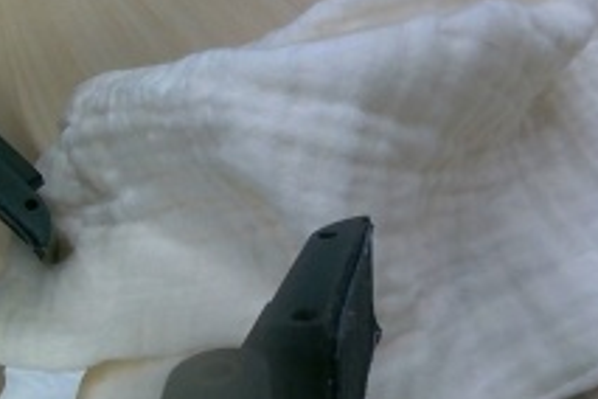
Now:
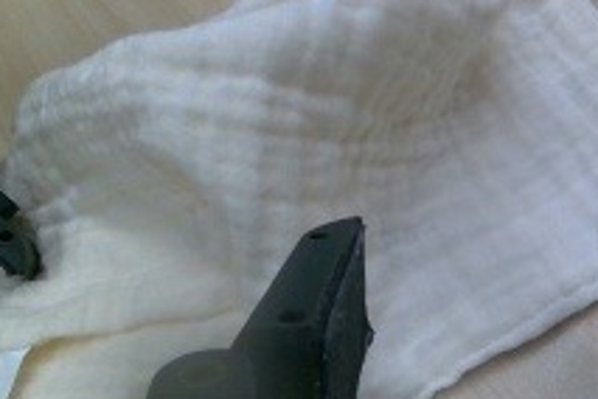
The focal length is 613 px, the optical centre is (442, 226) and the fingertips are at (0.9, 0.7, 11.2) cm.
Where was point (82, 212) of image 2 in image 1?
[136, 217]
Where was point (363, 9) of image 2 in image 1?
[461, 40]
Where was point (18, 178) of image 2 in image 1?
[69, 174]
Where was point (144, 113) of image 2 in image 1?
[228, 133]
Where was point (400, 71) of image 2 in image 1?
[487, 102]
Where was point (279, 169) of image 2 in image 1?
[366, 200]
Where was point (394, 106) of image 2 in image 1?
[473, 135]
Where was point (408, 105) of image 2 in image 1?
[485, 134]
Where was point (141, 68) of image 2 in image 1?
[228, 86]
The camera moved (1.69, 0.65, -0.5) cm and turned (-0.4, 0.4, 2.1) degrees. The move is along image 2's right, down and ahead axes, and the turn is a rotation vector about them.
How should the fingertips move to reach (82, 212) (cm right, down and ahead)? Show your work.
Same point in image 1: (136, 217)
Lens distortion: small
With the camera's turn undone = (136, 217) rotated by (0.4, -0.4, -2.1) degrees = (130, 224)
Shift in x = 130 - 82 = 48 px
Pixels from centre = 130 - 442 = -312 px
Depth = (focal length × move right - pixels from centre × move ahead) / shift = (613 × 1.69 - (-312) × (-0.5)) / 48 = (1035.97 - 156) / 48 = 879.97 / 48 = 18.3 cm
Right of the camera = (x - centre x) × depth / focal length = (82 - 442) × 18.3 / 613 = -10.7 cm
Down from the camera = (y - centre y) × depth / focal length = (212 - 226) × 18.3 / 613 = -0.4 cm
From the fingertips = (right, down, depth) - fingertips = (-10.7, -0.4, 18.3) - (0.9, 0.7, 11.2) = (-11.6, -1.1, 7.1) cm
Between the fingers? no
